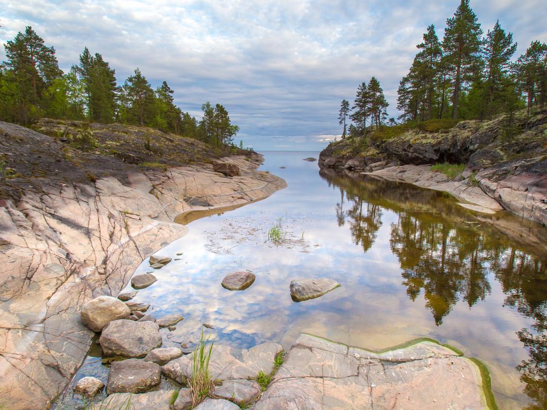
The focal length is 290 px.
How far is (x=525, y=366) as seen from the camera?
679 cm

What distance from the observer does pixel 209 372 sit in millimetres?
5814

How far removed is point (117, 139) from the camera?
1268 inches

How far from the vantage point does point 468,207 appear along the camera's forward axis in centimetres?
2518

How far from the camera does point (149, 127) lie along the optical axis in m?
48.3

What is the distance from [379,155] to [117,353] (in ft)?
209

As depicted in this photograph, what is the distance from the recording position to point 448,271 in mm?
12386

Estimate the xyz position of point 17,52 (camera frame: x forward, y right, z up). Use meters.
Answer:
(48.78, -44.31, 26.49)

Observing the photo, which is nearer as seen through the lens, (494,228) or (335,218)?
(494,228)

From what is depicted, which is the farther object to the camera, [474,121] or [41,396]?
[474,121]

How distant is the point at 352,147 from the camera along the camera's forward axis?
3031 inches

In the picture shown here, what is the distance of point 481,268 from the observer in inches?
505

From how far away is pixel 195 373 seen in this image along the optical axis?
550 cm

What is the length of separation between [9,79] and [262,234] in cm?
5102

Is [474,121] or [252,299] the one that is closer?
[252,299]

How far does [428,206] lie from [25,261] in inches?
1092

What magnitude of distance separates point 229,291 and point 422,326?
241 inches

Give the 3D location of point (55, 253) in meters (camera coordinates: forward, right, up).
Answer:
(9.46, -7.28, -1.63)

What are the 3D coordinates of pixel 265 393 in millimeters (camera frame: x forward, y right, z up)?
(5432, -152, -3527)

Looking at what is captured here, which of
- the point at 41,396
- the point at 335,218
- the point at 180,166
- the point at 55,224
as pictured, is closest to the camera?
the point at 41,396

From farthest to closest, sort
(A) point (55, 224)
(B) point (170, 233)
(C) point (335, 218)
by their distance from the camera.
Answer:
1. (C) point (335, 218)
2. (B) point (170, 233)
3. (A) point (55, 224)

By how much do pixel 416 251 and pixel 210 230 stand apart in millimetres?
11649

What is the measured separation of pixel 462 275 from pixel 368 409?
9.05m
